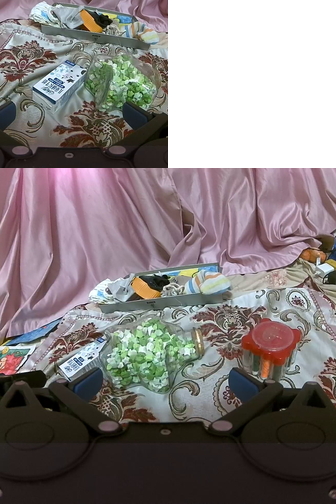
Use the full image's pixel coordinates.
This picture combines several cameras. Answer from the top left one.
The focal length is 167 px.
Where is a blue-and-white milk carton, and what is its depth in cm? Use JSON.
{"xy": [59, 85], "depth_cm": 29.2}
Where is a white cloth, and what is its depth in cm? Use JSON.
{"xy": [40, 12], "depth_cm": 49.3}
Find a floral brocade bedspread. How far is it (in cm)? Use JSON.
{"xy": [14, 65], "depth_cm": 35.3}
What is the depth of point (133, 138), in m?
0.07
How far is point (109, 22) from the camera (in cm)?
50.4
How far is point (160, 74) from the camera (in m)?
0.41
